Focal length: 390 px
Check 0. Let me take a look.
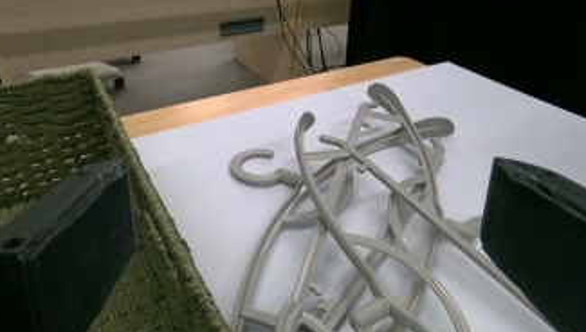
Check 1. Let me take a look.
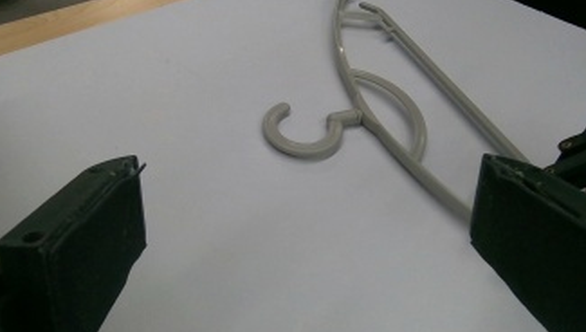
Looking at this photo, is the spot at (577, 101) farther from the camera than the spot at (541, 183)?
yes
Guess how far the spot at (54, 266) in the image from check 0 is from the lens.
62 mm
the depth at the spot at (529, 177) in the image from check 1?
82 mm
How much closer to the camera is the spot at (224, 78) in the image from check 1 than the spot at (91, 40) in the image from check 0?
947 mm
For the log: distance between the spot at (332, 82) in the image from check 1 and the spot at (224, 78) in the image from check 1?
102 mm
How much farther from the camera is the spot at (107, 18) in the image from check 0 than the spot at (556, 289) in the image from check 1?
1220 mm
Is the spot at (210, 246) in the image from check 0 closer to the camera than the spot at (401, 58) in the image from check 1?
yes
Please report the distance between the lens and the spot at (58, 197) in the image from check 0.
72 mm
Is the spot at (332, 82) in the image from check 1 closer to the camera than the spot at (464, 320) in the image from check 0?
no
